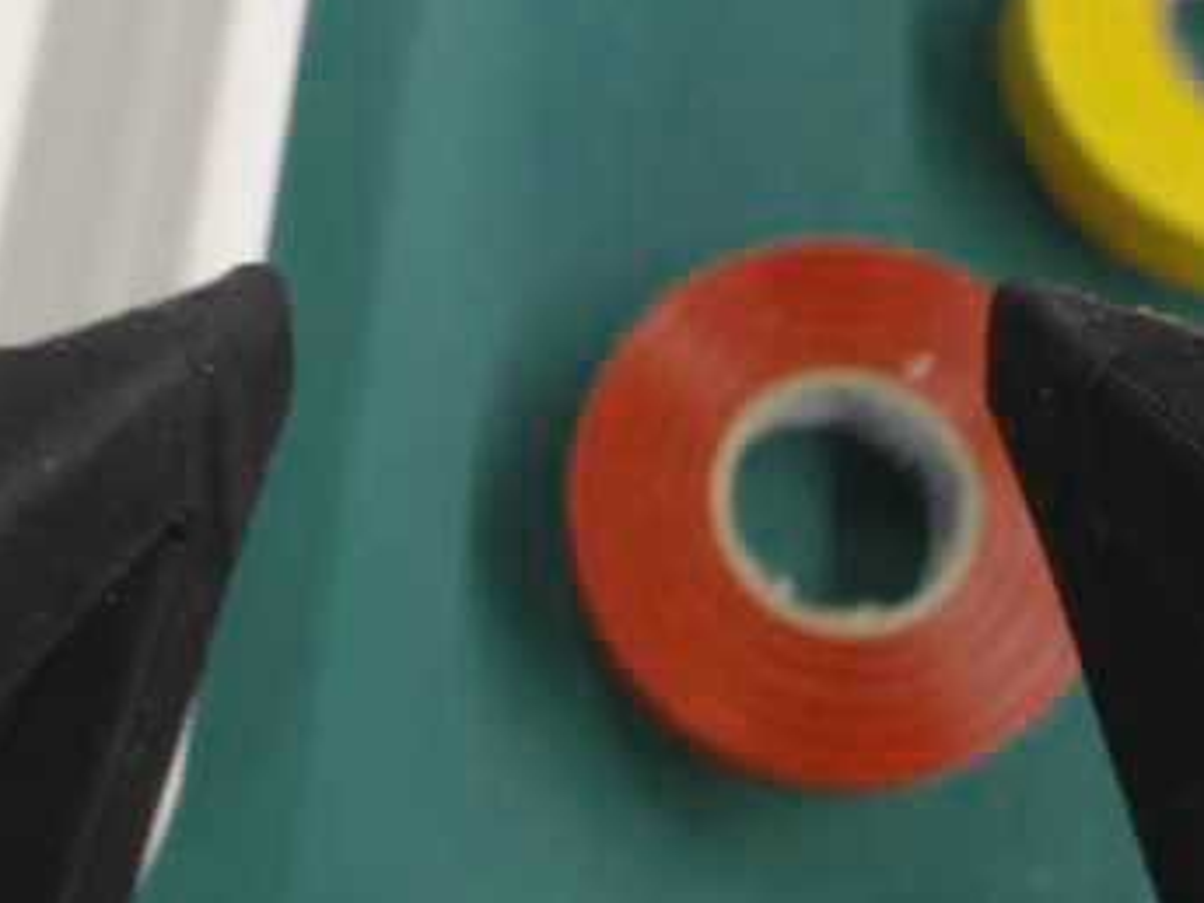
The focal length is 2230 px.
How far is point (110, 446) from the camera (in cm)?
13.0
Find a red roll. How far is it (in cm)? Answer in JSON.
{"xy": [855, 337], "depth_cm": 30.3}
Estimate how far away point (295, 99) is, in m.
0.326
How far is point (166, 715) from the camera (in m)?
0.143
